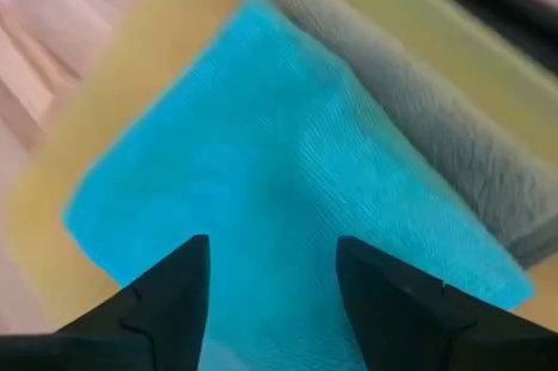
Operator: Sideways distance, fingertips to the grey towel located at (523,199)?
(A) left 7.9 centimetres (B) right 7.9 centimetres
Robot: B
Operator: I'd like the distance from the camera to the grey towel located at (523,199).
(A) 24.7 centimetres (B) 12.4 centimetres
Robot: B
Operator: From where this photo was taken, how far away is the teal microfiber towel located at (265,161)?
(A) 10.8 centimetres (B) 15.3 centimetres (C) 21.6 centimetres (D) 7.6 centimetres
Robot: B
Operator: The gripper should point straight at the teal microfiber towel located at (265,161). How far must it move in each in-plane direction (cm)?
Robot: Left 0.3 centimetres; up 1.1 centimetres.
